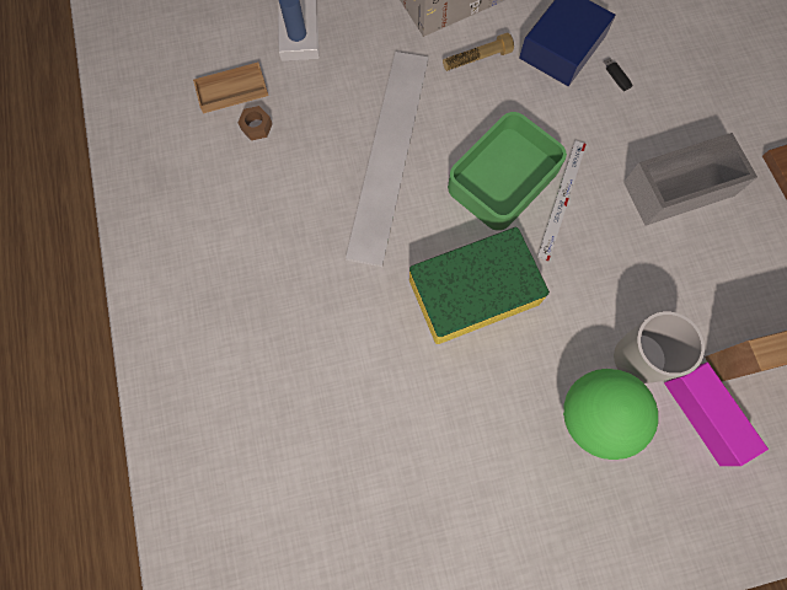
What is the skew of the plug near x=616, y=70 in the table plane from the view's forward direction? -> About 26°.
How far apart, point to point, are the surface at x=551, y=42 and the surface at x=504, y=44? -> About 4 centimetres.
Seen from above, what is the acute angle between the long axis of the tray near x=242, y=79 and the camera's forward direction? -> About 75°.
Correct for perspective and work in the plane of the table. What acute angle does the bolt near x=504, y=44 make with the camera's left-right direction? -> About 22°.
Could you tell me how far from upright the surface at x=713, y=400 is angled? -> About 90°.
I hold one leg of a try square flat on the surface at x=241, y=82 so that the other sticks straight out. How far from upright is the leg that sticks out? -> About 0°.
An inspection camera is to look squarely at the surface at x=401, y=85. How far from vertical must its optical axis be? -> About 0°.
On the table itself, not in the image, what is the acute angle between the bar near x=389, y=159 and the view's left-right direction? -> About 78°.
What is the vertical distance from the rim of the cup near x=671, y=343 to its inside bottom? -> About 6 centimetres.
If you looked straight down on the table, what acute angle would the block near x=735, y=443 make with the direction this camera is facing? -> About 26°.
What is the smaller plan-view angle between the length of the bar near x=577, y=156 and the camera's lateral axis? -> About 70°.
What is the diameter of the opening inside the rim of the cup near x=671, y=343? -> About 4 centimetres.
